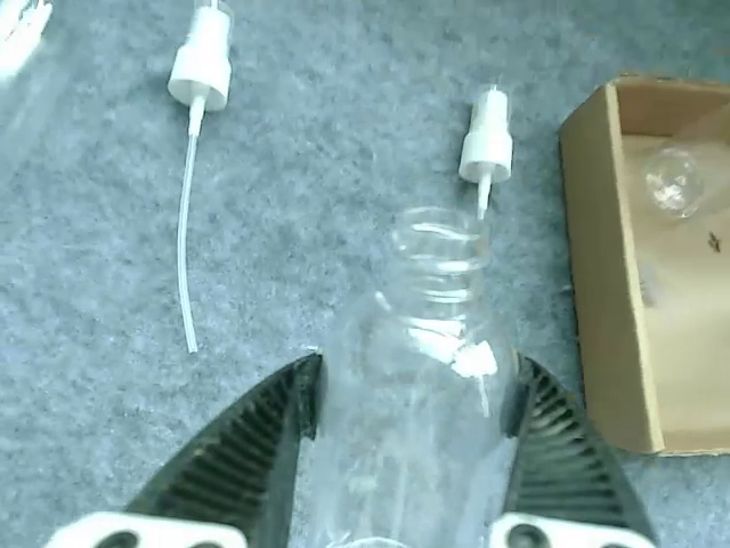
Please determine whether the spot at pixel (331,162) is closer to the camera than the spot at pixel (71,404). Return a boolean.
False
How far away does the cardboard box at (592,228) sit from the point where this was shot? Tell me briefly.
About 22.5 cm from the camera.
camera to the spot at pixel (388,56) longer than camera to the spot at pixel (104,491)? Return a boolean.
True
From the camera, how far is the spot at pixel (552,266)? Tell me briefly.
Looks like 24.3 cm.
Measure the straight-line distance from the spot at pixel (104,491) to the spot at pixel (552,266). Tell me briefly.
Roughly 20.8 cm.
At what distance from the camera does the spot at pixel (592,78) appear? Tell me briefly.
Close to 26.6 cm.
